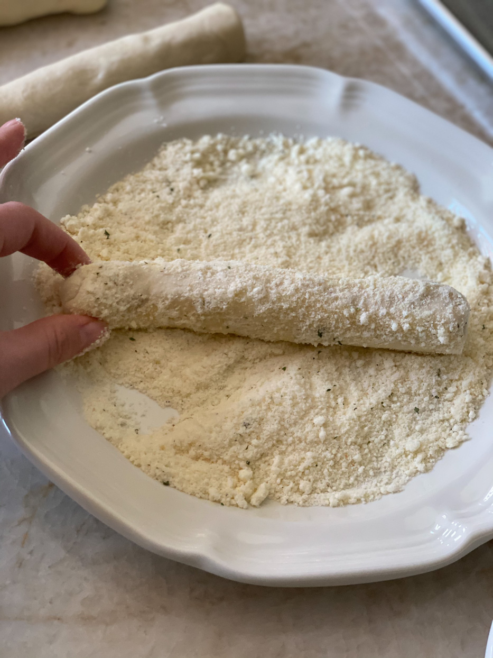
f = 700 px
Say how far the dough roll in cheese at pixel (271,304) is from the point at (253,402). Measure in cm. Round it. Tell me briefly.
Around 4 centimeters.
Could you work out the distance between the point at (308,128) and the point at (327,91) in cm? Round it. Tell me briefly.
roughly 2 centimeters
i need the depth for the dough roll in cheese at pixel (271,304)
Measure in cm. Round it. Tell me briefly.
28 centimeters or so.
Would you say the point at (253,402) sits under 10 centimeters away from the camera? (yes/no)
No.
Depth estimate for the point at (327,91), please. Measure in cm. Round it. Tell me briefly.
Depth: 33 centimeters.
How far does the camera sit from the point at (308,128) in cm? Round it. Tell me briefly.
Roughly 33 centimeters.
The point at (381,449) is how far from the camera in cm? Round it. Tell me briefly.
The point at (381,449) sits about 28 centimeters away.
